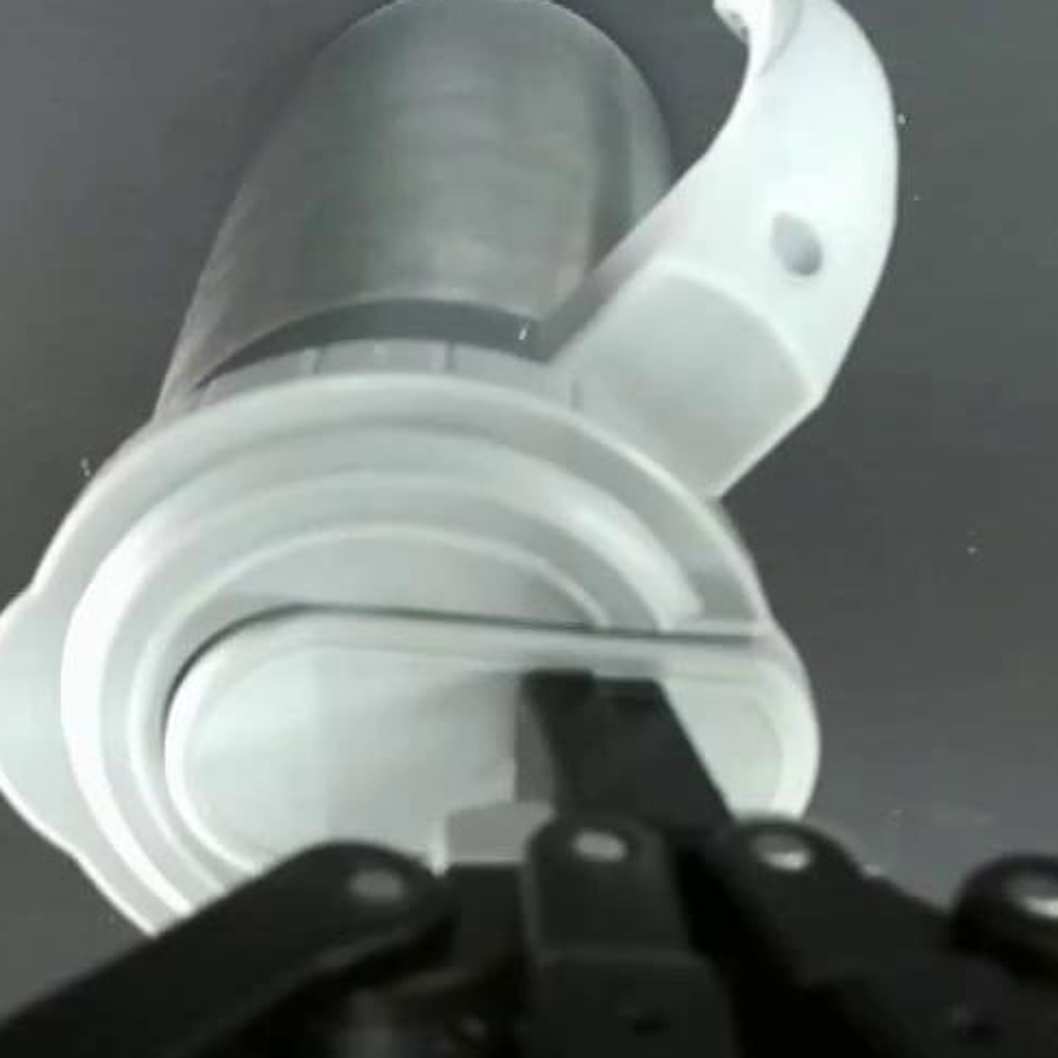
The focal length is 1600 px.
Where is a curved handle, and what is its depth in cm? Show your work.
Location: (697, 336)
Opposite edges: (670, 193), (872, 294)
Size in the image = √((872 - 670)² + (294 - 193)²) = 226 px
Physical size ≈ 2.6 cm
Distance from the camera = focal length · physical size / size in the image = 1600 · 2.6 / 226 = 18.4 cm
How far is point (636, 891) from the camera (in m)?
0.122
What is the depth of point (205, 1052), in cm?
10.1
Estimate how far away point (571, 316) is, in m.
0.176
